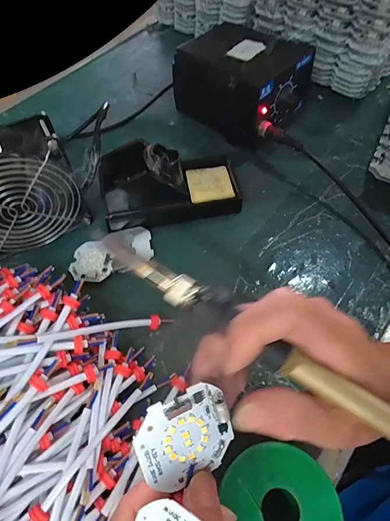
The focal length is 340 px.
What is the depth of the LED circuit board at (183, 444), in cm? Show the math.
Opposite edges: (137, 461), (230, 416)
Actual size ~ 5.0 cm
Size in pixels = sqrt((230 - 137)**2 + (461 - 416)**2) = 103 px
Depth = focal length * actual size / size in pixels = 340 * 5.0 / 103 = 16.5 cm
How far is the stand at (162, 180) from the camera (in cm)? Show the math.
Opposite edges: (100, 193), (232, 170)
Actual size ~ 14.5 cm
Size in pixels = sqrt((232 - 100)**2 + (193 - 170)**2) = 134 px
Depth = focal length * actual size / size in pixels = 340 * 14.5 / 134 = 36.8 cm
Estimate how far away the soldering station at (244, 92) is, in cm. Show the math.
Opposite edges: (172, 79), (311, 79)
Actual size ~ 18.0 cm
Size in pixels = 311 - 172 = 139 px
Depth = focal length * actual size / size in pixels = 340 * 18.0 / 139 = 44.0 cm
